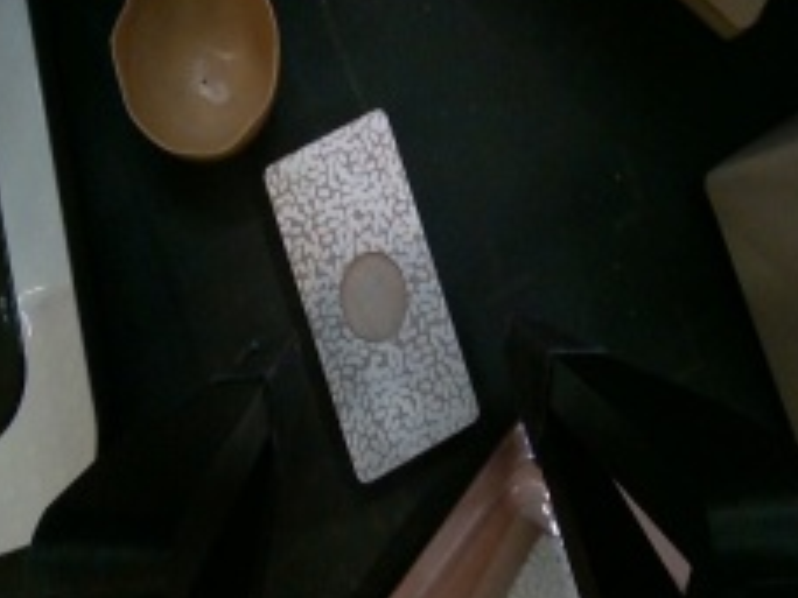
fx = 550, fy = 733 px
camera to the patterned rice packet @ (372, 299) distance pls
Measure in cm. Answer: The distance from the camera to the patterned rice packet @ (372, 299) is 14.7 centimeters.
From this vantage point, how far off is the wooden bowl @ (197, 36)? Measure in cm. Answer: The estimated depth of the wooden bowl @ (197, 36) from the camera is 15.7 centimeters.
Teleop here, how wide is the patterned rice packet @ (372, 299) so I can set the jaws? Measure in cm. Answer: A grasp on the patterned rice packet @ (372, 299) requires a jaw opening of about 3.6 centimeters.
